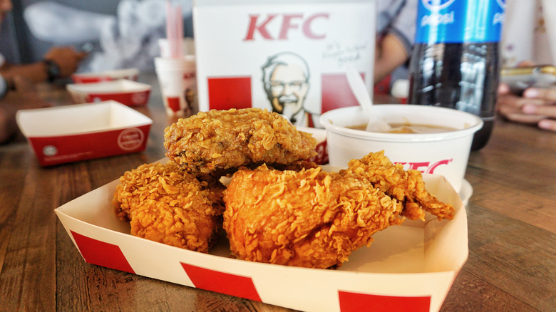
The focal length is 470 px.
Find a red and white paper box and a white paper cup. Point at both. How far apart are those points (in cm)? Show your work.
Red and white paper box: pixel (83, 131), depth ≈ 52.2 cm
White paper cup: pixel (405, 144), depth ≈ 32.4 cm
Offset across the image ≈ 30.8 cm
Depth offset = 52.2 - 32.4 = 19.8 cm
Distance = sqrt(offset across the image^2 + depth offset^2) = sqrt(30.8^2 + 19.8^2) = 36.6 cm
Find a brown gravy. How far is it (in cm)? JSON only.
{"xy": [411, 127], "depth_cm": 38.2}
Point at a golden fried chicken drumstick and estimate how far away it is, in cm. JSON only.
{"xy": [311, 215], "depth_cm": 25.1}
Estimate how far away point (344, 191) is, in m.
0.264
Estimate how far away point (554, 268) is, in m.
0.274
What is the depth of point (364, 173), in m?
0.283
